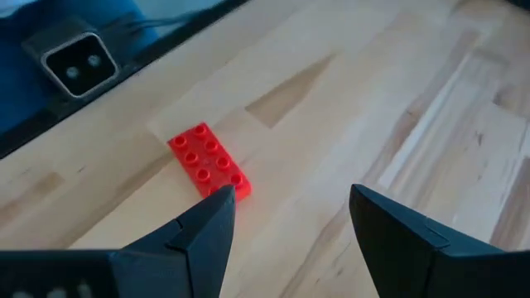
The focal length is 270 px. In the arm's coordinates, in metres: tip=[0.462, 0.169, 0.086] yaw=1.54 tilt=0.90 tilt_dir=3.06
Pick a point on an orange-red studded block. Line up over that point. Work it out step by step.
Orange-red studded block: pixel (203, 156)
Where the gripper would land: (276, 241)
Error right in the picture: about -0.054 m
Error up in the picture: about 0.052 m
Picture right, in the arm's axes = (cos(yaw), sin(yaw)) = (cos(1.54), sin(1.54)) = (0.031, 1.000)
Picture up, in the arm's axes = (-sin(yaw), cos(yaw)) = (-1.000, 0.031)
Move = error right * picture right + error up * picture up = -0.054 * (0.031, 1.000) + 0.052 * (-1.000, 0.031) = (-0.054, -0.052) m
New position = tip + move = (0.462, 0.169) + (-0.054, -0.052) = (0.408, 0.117) m
Length of the move = sqrt((-0.054)^2 + (-0.052)^2) = 0.075 m
Lined up before the move (within 0.02 m)? 0.075 >= 0.02, so no
